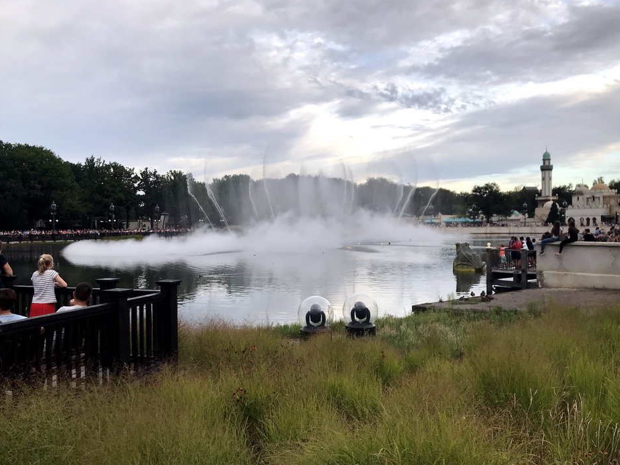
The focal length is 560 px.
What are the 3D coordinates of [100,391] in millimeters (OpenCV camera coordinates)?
(-1955, 1484, 5143)

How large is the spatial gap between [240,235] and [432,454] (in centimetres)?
6556

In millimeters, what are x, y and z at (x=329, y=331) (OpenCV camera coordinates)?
(344, 1733, 9694)

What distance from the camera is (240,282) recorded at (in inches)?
1129

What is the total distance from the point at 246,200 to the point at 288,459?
7675cm

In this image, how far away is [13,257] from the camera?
4698 centimetres

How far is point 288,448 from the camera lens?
388 cm

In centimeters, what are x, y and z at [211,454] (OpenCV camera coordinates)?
(-63, 142, 354)

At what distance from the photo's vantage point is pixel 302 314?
10.6 meters

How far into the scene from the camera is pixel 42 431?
144 inches

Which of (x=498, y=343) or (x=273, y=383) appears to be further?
(x=498, y=343)

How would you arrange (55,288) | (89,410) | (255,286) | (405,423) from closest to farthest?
(405,423)
(89,410)
(55,288)
(255,286)

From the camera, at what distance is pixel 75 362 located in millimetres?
5593

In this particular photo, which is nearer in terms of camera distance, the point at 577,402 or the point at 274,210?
the point at 577,402

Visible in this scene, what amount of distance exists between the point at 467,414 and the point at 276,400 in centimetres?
169

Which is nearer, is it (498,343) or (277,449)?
(277,449)

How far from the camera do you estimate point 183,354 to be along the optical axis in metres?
7.97

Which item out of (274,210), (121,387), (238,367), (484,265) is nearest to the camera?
(121,387)

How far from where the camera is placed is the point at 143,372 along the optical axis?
651 cm

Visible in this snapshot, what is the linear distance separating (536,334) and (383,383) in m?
2.67

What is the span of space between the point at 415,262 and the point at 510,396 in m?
36.5

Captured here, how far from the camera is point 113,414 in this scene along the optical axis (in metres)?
4.17

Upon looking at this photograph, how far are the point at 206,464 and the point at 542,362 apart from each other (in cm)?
354
